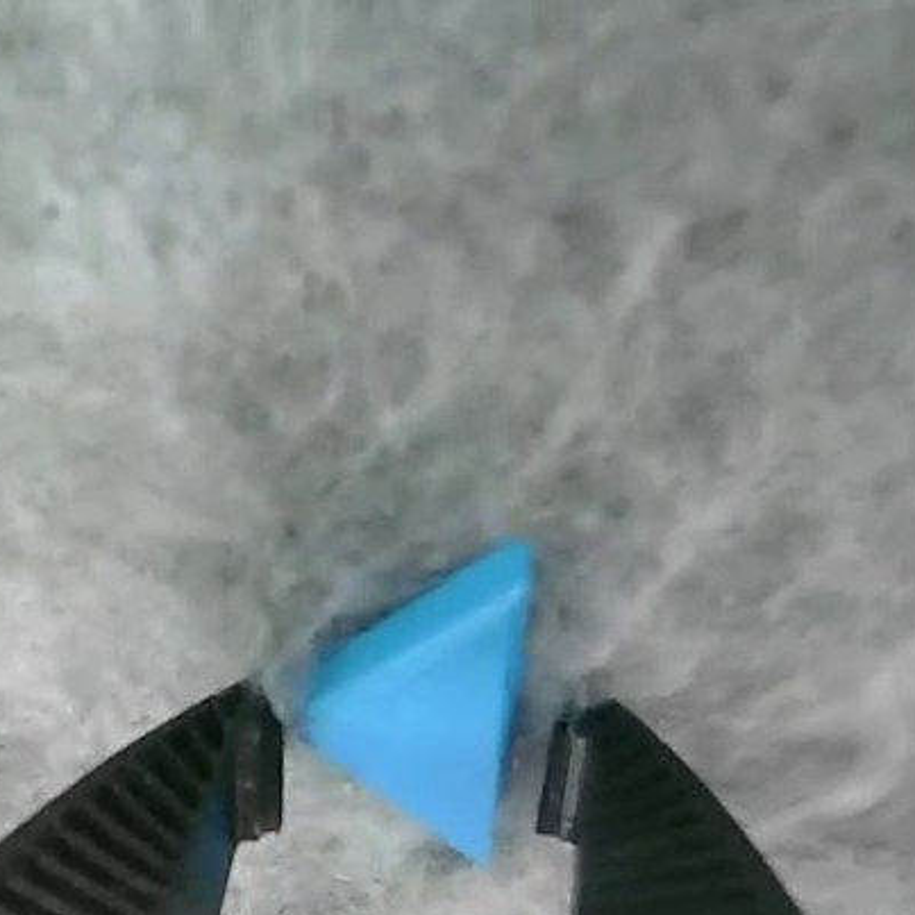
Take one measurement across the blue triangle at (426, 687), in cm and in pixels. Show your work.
Real span ≈ 2.2 cm
Opposite edges: (314, 667), (519, 704)
Span in pixels = √((519 − 314)² + (704 − 667)²) = 208 px
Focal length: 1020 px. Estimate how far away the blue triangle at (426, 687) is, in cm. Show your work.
Depth = focal length × real span / span in pixels = 1020 × 2.2 / 208 = 10.8 cm
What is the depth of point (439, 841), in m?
0.13
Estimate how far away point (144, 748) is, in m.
0.11
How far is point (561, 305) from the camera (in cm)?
8.6
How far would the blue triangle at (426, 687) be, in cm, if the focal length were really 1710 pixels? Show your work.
Depth = focal length × real span / span in pixels = 1710 × 2.2 / 208 = 18.1 cm
